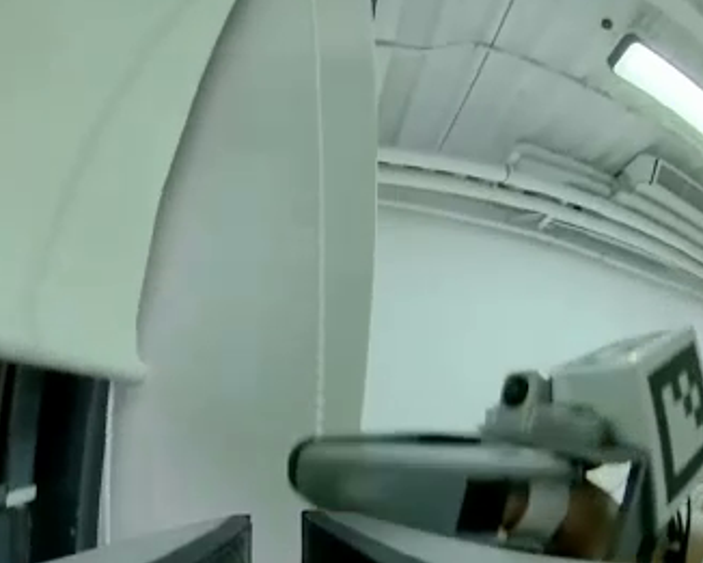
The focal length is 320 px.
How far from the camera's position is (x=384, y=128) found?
6.629 feet

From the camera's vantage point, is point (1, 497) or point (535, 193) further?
point (535, 193)

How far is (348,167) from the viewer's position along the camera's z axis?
1.143 ft

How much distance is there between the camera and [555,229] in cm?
227.1

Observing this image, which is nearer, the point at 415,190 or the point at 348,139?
the point at 348,139

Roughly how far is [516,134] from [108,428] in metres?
2.349

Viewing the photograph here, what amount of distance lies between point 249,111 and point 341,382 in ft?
1.055

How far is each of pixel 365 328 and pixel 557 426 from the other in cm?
18.0

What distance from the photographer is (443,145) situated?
6.909 feet

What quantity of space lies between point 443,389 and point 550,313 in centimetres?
96.0

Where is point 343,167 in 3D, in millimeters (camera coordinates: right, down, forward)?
(-5, -119, 348)

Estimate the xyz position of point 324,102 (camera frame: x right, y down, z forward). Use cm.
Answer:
(-2.4, -21.3, 38.2)

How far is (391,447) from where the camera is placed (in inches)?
4.29

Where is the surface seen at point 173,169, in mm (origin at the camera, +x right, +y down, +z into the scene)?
(-184, -131, 322)

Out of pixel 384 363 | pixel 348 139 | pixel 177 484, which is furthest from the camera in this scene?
pixel 384 363

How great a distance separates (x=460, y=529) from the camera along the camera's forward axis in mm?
93

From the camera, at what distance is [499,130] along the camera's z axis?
6.382 ft

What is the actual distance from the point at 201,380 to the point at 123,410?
80 millimetres

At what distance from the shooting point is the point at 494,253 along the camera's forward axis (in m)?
2.233

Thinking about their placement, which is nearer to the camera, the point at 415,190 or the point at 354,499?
the point at 354,499

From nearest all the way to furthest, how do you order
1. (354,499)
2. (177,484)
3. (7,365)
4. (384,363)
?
(354,499), (7,365), (177,484), (384,363)

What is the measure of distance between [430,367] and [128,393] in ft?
5.945

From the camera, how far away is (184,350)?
0.253 meters
